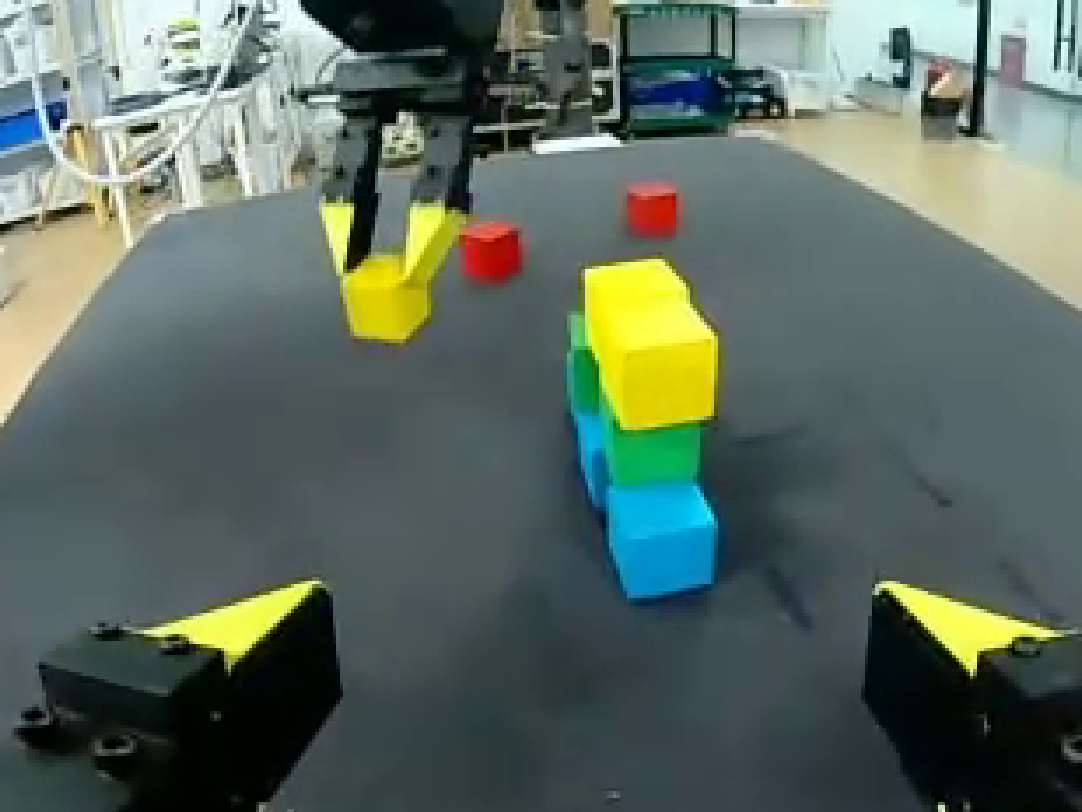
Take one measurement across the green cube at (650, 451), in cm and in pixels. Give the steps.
Real size ≈ 3.1 cm
Opposite edges: (611, 451), (702, 451)
Size in pixels = 702 - 611 = 91 px
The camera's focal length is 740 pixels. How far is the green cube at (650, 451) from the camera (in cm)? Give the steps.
Distance from the camera = focal length × real size / size in pixels = 740 × 3.1 / 91 = 25.2 cm
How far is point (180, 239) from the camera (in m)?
0.59
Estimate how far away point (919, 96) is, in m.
4.38
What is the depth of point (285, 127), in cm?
339.3
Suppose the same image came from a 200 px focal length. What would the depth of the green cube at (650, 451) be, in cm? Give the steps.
Distance from the camera = focal length × real size / size in pixels = 200 × 3.1 / 91 = 6.8 cm
